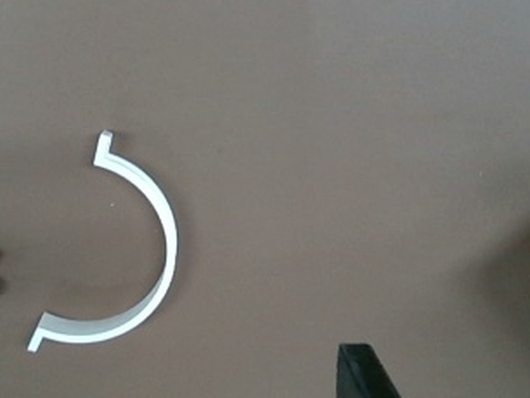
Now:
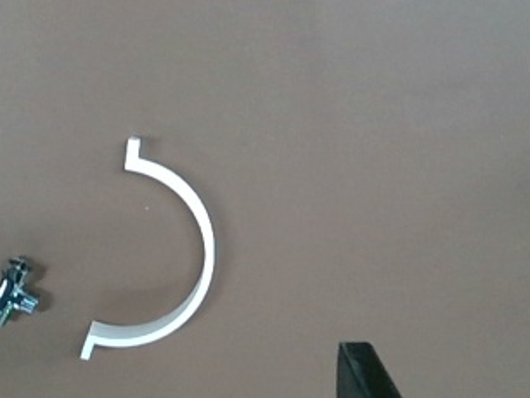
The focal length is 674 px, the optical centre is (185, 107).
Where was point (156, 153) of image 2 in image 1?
[128, 150]
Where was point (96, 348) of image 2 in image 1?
[44, 342]
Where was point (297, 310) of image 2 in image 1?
[253, 323]
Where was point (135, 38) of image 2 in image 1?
[119, 29]
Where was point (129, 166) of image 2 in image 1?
[97, 162]
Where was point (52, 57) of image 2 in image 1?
[30, 38]
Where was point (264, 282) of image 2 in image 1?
[223, 292]
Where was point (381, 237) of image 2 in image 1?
[347, 260]
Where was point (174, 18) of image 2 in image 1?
[162, 12]
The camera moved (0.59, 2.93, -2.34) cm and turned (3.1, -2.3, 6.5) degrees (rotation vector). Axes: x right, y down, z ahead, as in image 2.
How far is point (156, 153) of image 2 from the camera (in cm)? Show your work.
Match in image 1: (128, 150)
Lens distortion: small
Without the rotation = (128, 150) rotated by (-3.1, 2.3, -6.5) degrees = (162, 191)
Shift in y = 191 - 153 = 38 px
Pixels from centre = 191 - 107 = 84 px
Depth = (focal length × move down - pixels from centre × move ahead) / shift = (674 × 2.93 - 84 × (-2.34)) / 38 = (1974.82 - (-196.56)) / 38 = 2171.38 / 38 = 57.1 cm
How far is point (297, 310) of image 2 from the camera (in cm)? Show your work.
Match in image 1: (253, 323)
Lens distortion: small
Without the rotation = (253, 323) rotated by (-3.1, 2.3, -6.5) degrees = (309, 354)
Shift in y = 354 - 310 = 44 px
Pixels from centre = 354 - 107 = 247 px
Depth = (focal length × move down - pixels from centre × move ahead) / shift = (674 × 2.93 - 247 × (-2.34)) / 44 = (1974.82 - (-577.98)) / 44 = 2552.8 / 44 = 58.0 cm
